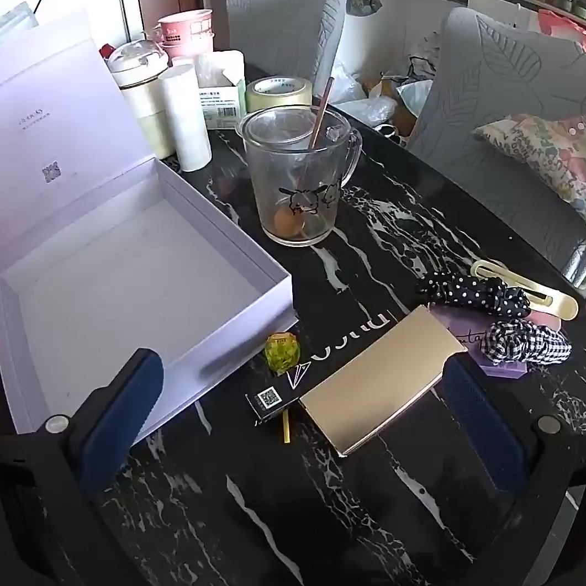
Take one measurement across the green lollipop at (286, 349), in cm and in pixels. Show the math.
True span ≈ 2.6 cm
Edges: (265, 359), (299, 344)
Span in the image = sqrt((299 - 265)^2 + (359 - 344)^2) = 37 px
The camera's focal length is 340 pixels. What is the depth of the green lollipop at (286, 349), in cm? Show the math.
Depth = focal length * true span / span in the image = 340 * 2.6 / 37 = 23.9 cm
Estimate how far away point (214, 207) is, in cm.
27.4
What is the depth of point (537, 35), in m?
0.380
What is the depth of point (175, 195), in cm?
33.4
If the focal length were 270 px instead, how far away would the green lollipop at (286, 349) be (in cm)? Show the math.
Depth = focal length * true span / span in the image = 270 * 2.6 / 37 = 19.0 cm
